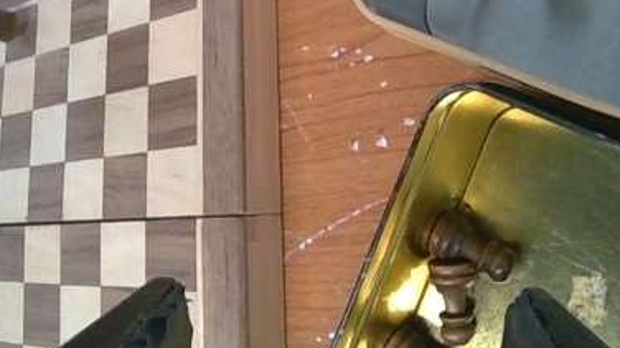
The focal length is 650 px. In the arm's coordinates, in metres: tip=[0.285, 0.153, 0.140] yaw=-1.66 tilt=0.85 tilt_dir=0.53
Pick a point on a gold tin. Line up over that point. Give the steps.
Gold tin: pixel (569, 183)
Where the gripper would land: (583, 253)
Offset right in the image ≈ -0.003 m
Offset up in the image ≈ 0.021 m
Image right, in the arm's axes = (cos(yaw), sin(yaw)) = (cos(-1.66), sin(-1.66)) = (-0.089, -0.996)
Image up, in the arm's axes = (-sin(yaw), cos(yaw)) = (0.996, -0.089)
Move = offset right × image right + offset up × image up = -0.003 × (-0.089, -0.996) + 0.021 × (0.996, -0.089) = (0.021, 0.001) m
New position = tip + move = (0.285, 0.153) + (0.021, 0.001) = (0.306, 0.154) m
Distance to move = √(0.021² + 0.001²) = 0.021 m
Lined up before the move (within 0.02 m)? 0.021 ≥ 0.02, so no
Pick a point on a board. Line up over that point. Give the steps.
Board: pixel (98, 150)
Where the gripper would land: (583, 253)
Offset right in the image ≈ -0.212 m
Offset up in the image ≈ 0.040 m
Image right, in the arm's axes = (cos(yaw), sin(yaw)) = (cos(-1.66), sin(-1.66)) = (-0.089, -0.996)
Image up, in the arm's axes = (-sin(yaw), cos(yaw)) = (0.996, -0.089)
Move = offset right × image right + offset up × image up = -0.212 × (-0.089, -0.996) + 0.040 × (0.996, -0.089) = (0.059, 0.208) m
New position = tip + move = (0.285, 0.153) + (0.059, 0.208) = (0.344, 0.361) m
Distance to move = √(0.059² + 0.208²) = 0.216 m
Lined up before the move (within 0.02 m)? 0.216 ≥ 0.02, so no
